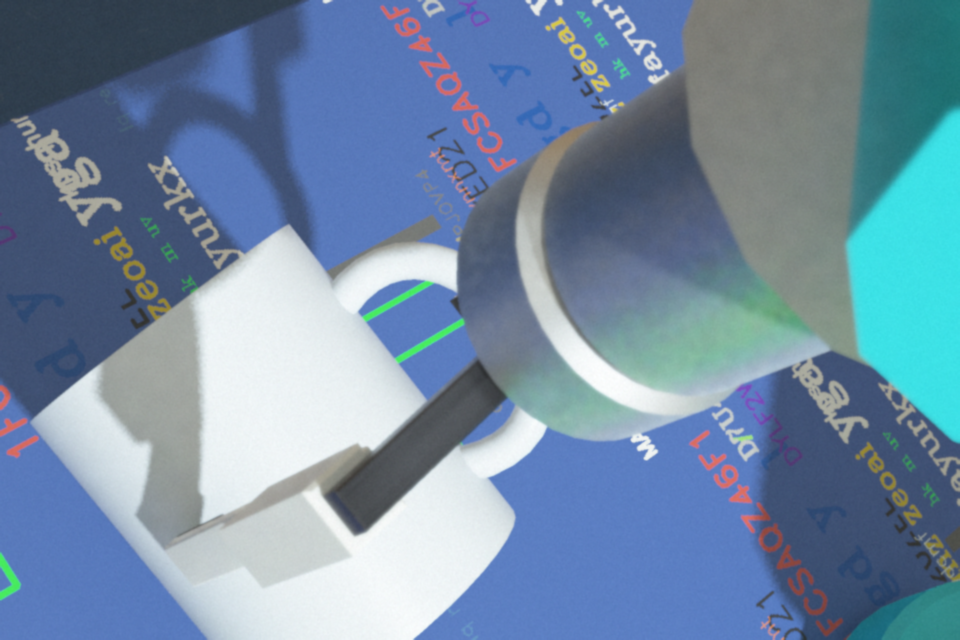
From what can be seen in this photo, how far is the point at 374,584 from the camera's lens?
35.7 centimetres

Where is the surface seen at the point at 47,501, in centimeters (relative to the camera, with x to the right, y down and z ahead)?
(-13.5, 5.7, 46.2)

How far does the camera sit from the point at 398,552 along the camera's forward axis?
0.359 metres

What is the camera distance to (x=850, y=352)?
0.663 feet

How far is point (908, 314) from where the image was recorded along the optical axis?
15.5 centimetres

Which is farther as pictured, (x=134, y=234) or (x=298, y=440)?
(x=134, y=234)

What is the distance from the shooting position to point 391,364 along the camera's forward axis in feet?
1.268

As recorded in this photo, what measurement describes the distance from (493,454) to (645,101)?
166 mm

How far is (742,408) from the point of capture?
1.889 ft

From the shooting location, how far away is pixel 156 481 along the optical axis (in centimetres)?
35.5

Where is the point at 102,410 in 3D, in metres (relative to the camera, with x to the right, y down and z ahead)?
(-0.090, 0.022, 0.353)

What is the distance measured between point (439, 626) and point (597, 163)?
11.22 inches

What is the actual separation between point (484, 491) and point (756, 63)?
0.700ft

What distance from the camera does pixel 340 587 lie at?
1.168 ft

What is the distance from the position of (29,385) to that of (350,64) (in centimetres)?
17.9

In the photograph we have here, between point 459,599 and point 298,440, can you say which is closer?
point 298,440

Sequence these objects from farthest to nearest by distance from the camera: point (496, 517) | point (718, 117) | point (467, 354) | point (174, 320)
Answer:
point (467, 354)
point (496, 517)
point (174, 320)
point (718, 117)

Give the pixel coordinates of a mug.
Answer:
[269,415]
